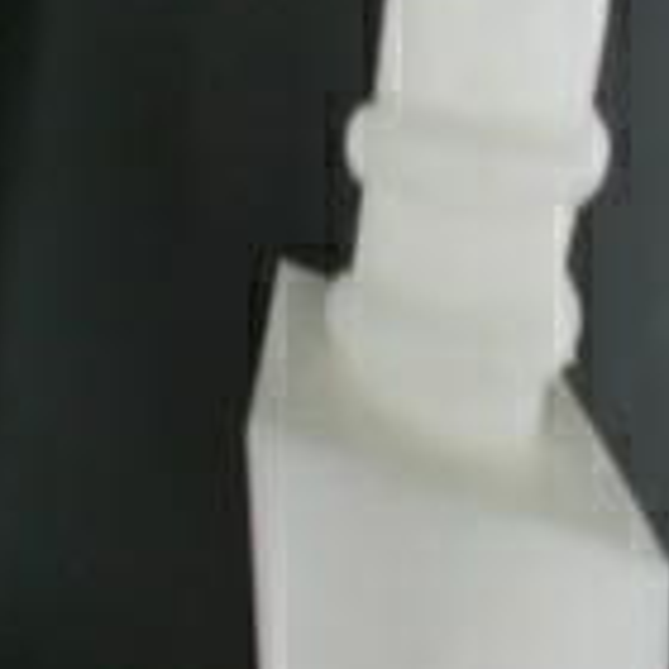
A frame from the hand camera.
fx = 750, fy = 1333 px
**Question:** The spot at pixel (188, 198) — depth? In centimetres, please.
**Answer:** It's about 14.3 centimetres away.

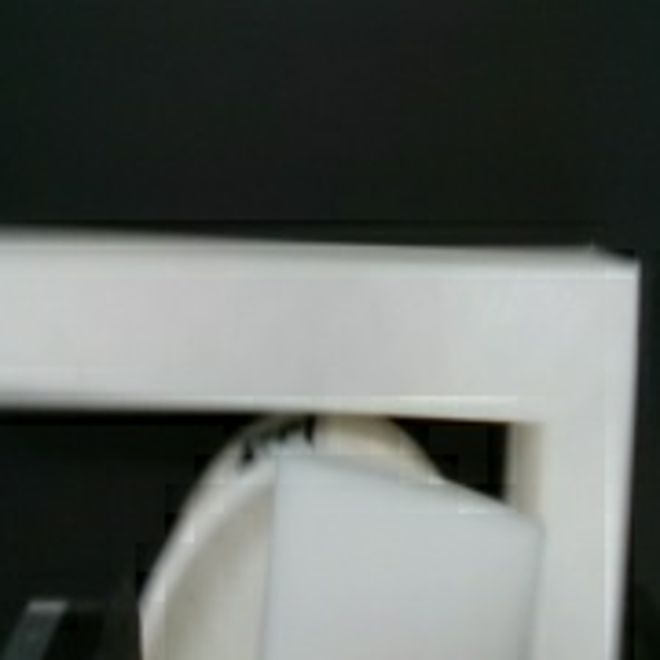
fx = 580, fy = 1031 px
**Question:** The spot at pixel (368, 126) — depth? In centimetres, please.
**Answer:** It's about 16.0 centimetres away.

